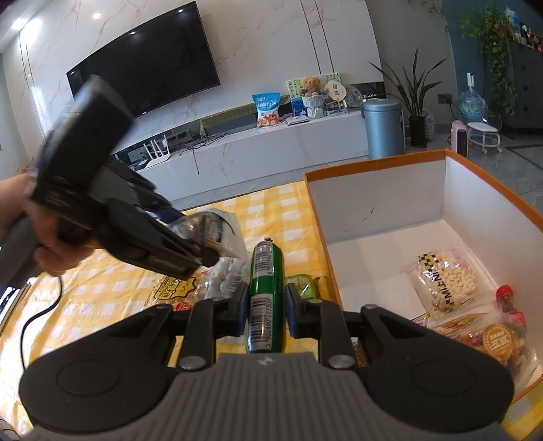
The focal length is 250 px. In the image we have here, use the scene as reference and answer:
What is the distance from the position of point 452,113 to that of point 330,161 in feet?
4.21

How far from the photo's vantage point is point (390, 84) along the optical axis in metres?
1.51

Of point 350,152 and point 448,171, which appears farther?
point 350,152

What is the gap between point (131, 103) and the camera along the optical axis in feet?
4.92

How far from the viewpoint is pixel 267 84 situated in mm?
1560

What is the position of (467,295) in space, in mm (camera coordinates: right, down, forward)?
(203, 67, 192)

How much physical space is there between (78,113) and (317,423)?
6.49 inches

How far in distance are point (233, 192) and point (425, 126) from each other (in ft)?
4.72

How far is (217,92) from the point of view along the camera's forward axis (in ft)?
5.19

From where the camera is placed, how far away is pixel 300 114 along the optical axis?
163.3 centimetres

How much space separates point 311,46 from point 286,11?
317 millimetres

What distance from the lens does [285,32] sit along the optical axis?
134.5cm

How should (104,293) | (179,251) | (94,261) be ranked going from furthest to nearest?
(94,261), (104,293), (179,251)

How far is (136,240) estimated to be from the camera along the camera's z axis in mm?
146

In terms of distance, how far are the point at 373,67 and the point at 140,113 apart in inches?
67.52

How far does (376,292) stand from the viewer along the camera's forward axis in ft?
0.84

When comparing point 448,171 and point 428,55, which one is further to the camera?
point 428,55

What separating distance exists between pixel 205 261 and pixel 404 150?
1583 millimetres

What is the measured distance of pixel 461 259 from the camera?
0.744 ft

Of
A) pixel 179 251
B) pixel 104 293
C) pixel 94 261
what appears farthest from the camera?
pixel 94 261

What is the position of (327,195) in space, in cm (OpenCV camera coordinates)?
(7.4, -4.2, 30.5)

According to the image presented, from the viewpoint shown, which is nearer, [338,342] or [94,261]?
[338,342]

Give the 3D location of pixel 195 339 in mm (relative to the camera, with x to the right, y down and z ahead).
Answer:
(-21, 32, 68)
